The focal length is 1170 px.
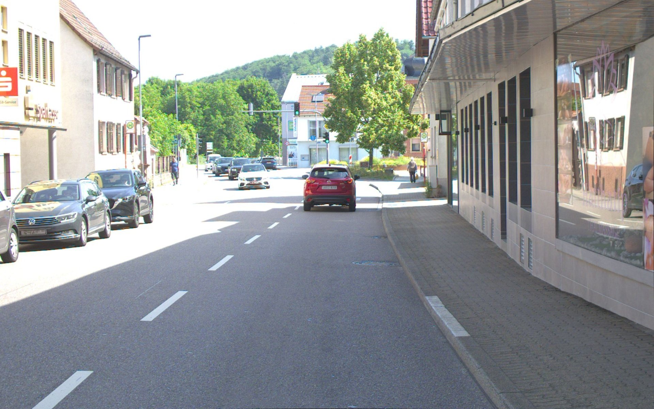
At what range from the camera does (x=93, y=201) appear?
25507 mm

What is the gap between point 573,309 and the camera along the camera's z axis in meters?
11.6

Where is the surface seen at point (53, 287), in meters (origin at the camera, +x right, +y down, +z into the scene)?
(-3.52, 1.13, 15.14)

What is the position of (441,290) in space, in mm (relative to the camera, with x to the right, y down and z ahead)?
(1447, 1109, 14430)

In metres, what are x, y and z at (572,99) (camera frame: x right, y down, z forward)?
(2.89, -1.18, 13.66)

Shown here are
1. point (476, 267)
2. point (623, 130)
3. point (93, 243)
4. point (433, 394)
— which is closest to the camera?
point (433, 394)

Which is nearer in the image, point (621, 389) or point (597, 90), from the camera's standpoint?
point (621, 389)

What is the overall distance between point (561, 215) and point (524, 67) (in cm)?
423

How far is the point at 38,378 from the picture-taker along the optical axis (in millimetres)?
8537

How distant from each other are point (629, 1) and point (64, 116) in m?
32.3

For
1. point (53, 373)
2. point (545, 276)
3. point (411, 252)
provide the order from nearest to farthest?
point (53, 373)
point (545, 276)
point (411, 252)

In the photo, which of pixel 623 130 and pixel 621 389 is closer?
pixel 621 389

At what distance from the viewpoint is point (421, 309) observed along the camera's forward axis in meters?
13.2

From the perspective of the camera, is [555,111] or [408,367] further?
[555,111]

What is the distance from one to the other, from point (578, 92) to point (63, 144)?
3961 cm

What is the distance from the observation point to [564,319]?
36.2 ft

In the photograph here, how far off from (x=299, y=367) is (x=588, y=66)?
615 centimetres

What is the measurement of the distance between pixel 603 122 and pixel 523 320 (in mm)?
3071

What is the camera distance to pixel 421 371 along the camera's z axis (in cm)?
923

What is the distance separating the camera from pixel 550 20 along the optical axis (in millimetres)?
11381

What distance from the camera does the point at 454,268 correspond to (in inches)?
682

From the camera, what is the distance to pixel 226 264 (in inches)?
741

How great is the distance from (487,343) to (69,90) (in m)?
33.6
